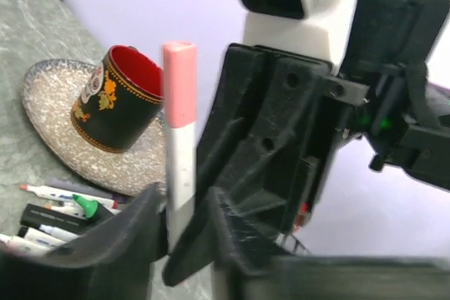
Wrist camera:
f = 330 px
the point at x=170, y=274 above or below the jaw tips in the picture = below
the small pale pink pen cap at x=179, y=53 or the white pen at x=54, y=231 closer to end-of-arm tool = small pale pink pen cap
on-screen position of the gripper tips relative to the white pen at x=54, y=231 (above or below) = above
